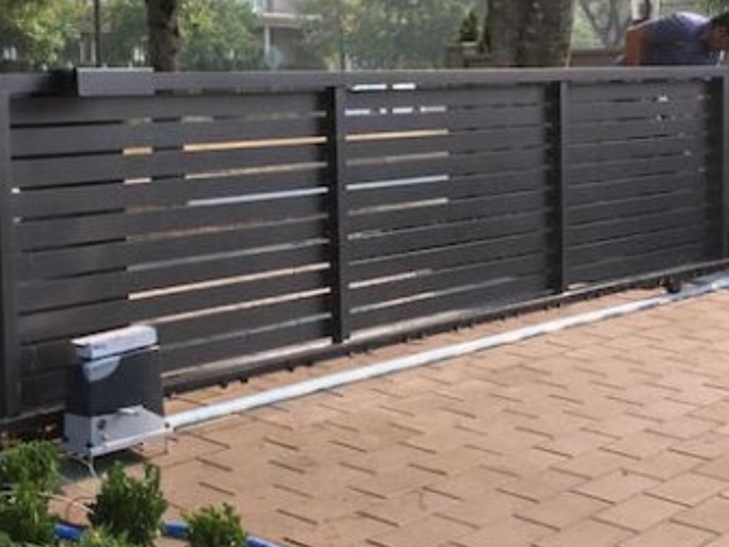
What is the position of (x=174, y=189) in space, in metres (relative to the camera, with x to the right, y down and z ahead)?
(-0.79, -0.35, 5.12)

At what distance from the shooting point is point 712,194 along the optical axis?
8.88 metres

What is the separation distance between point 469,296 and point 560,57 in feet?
13.7

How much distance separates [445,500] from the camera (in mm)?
4243

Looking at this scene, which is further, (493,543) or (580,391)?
(580,391)

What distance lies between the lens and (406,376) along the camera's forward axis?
603 centimetres

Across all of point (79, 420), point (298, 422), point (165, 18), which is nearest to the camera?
point (79, 420)

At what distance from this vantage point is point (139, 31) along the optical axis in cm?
6148

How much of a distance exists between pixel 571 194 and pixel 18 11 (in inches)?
1104

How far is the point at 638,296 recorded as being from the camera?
8.18m

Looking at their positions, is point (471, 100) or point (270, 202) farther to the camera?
point (471, 100)

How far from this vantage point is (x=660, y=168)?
8365 mm

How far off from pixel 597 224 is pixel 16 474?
200 inches

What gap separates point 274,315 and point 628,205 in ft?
10.5

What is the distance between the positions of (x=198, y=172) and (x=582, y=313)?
10.3 ft

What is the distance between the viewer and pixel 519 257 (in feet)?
23.9

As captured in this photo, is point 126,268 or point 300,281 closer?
point 126,268

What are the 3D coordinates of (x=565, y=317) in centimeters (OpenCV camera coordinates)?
(115, 25, 744)

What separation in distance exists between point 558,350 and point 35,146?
3226 millimetres

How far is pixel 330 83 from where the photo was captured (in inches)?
233

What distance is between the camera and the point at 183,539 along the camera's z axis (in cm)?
362

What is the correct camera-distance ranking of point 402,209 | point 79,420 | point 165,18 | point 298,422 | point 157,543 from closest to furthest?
point 157,543, point 79,420, point 298,422, point 402,209, point 165,18

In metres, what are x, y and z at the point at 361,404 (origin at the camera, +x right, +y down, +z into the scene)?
(-0.02, 0.57, 5.48)
